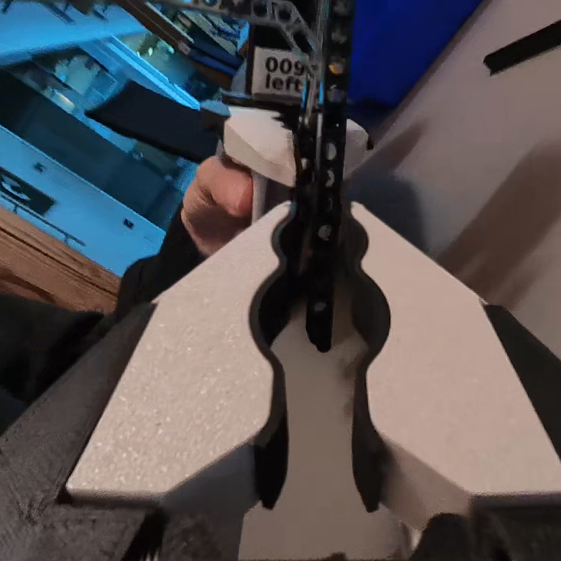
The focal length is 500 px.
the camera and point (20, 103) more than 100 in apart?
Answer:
Yes
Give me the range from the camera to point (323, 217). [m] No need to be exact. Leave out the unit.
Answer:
0.14
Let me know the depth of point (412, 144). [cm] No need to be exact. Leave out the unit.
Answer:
30
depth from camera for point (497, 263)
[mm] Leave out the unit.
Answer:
184
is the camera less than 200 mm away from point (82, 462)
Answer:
Yes
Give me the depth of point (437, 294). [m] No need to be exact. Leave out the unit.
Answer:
0.09
